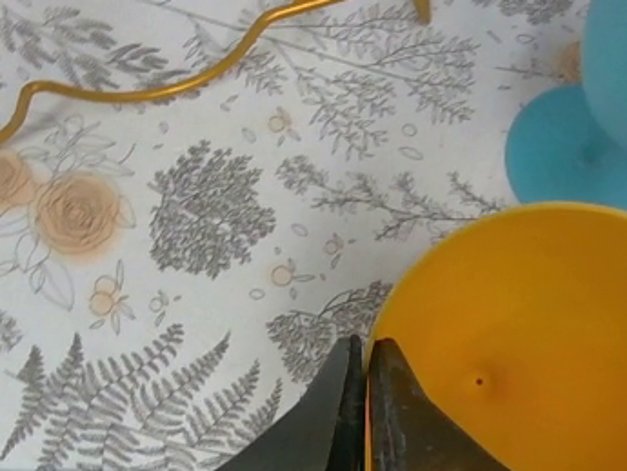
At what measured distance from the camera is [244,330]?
32.1 cm

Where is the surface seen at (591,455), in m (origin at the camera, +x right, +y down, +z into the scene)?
(0.072, 0.057, 0.175)

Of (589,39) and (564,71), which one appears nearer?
(589,39)

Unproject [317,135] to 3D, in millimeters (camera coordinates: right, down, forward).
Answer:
(2, -47, 339)

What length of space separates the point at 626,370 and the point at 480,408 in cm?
4.1

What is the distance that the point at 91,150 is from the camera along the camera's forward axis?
0.342m

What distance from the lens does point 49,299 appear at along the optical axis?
0.328m

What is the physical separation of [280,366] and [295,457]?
0.767ft

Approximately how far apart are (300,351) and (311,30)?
155 mm

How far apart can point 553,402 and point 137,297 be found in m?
0.203

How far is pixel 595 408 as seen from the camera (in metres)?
0.176

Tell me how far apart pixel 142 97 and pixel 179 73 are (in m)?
0.025

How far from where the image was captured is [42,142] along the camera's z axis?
0.344 m

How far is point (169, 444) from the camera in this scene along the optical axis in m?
0.311

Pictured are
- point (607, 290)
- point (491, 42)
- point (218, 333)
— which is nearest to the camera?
point (607, 290)

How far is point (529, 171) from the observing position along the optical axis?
329mm

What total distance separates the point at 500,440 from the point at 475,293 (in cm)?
4.9

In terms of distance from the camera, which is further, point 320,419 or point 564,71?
point 564,71

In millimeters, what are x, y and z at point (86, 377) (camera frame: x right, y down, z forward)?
(-99, 63, 319)

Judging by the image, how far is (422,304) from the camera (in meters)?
0.155

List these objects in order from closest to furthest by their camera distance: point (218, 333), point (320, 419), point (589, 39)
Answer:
point (320, 419), point (589, 39), point (218, 333)

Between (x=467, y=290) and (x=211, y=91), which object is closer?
(x=467, y=290)

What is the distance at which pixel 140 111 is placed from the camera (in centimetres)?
34.5
